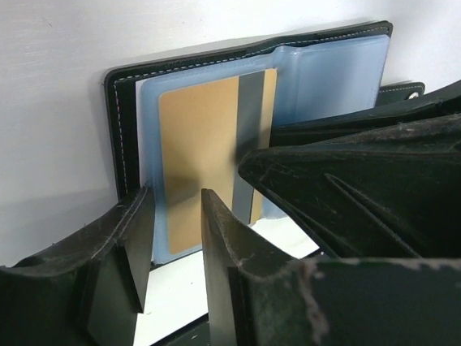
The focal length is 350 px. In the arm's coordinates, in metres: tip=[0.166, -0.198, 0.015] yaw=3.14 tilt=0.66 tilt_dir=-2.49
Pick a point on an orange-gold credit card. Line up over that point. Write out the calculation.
Orange-gold credit card: pixel (216, 114)
Where the gripper would land: (173, 192)
Offset right in the picture ≈ 0.020 m
Offset up in the picture ≈ 0.032 m
Picture right, in the arm's axes = (cos(yaw), sin(yaw)) = (cos(3.14), sin(3.14)) = (-1.000, 0.002)
Picture up, in the arm's axes = (-sin(yaw), cos(yaw)) = (-0.002, -1.000)
Move = offset right × picture right + offset up × picture up = 0.020 × (-1.000, 0.002) + 0.032 × (-0.002, -1.000) = (-0.020, -0.032) m
Target = tip + move = (0.166, -0.198) + (-0.020, -0.032) = (0.146, -0.230) m
Distance to move = √((-0.020)² + (-0.032)²) = 0.038 m
Lined up before the move (within 0.02 m)? 0.038 ≥ 0.02, so no
